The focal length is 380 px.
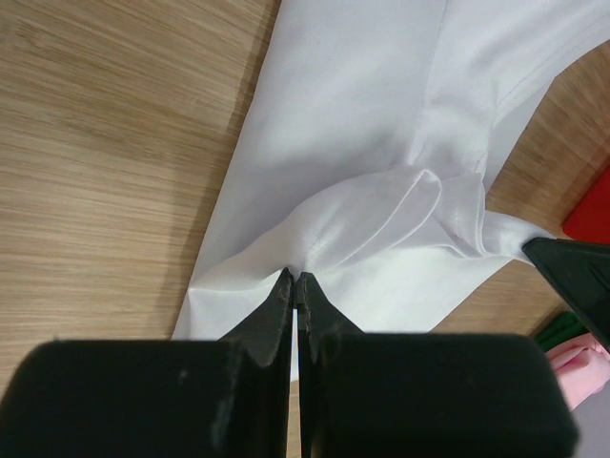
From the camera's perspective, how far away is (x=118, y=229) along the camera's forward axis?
16.9 centimetres

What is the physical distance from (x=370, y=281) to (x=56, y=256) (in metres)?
0.17

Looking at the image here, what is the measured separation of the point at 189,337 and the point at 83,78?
0.452 ft

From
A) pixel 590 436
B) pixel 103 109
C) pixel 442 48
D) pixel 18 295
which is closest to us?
pixel 103 109

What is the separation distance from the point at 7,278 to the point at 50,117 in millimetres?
74

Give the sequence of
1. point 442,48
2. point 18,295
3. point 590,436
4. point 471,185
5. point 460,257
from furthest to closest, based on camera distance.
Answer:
point 590,436, point 460,257, point 471,185, point 442,48, point 18,295

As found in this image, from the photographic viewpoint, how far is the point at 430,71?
0.19 m

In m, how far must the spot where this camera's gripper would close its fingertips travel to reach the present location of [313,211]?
0.04

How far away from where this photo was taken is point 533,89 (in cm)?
24.0

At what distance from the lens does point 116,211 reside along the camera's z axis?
0.539ft

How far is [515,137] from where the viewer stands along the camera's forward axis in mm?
264

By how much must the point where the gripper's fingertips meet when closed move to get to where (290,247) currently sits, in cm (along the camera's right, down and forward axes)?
(-0.3, -1.1, 1.1)

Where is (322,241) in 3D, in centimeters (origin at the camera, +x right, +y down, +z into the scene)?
(0.8, 0.5, 17.0)

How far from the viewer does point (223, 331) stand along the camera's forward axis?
0.21 m

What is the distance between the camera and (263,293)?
0.20m

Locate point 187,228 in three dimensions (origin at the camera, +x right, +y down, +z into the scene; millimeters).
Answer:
(-59, -1, 186)

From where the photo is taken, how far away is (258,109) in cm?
16.2

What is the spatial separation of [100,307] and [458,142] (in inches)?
8.43

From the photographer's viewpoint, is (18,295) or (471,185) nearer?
(18,295)

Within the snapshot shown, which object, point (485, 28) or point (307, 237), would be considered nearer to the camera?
point (307, 237)

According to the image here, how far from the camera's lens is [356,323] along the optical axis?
258mm

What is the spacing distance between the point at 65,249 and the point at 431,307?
24.6 centimetres

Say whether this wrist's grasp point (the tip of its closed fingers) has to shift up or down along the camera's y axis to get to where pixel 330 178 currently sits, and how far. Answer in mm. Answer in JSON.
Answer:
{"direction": "up", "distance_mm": 45}

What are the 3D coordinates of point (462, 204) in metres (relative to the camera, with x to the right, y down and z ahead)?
(0.092, -0.016, 0.219)

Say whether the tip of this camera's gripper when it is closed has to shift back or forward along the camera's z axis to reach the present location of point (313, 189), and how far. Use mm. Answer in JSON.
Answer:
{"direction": "forward", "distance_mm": 45}

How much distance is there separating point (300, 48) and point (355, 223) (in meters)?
0.08
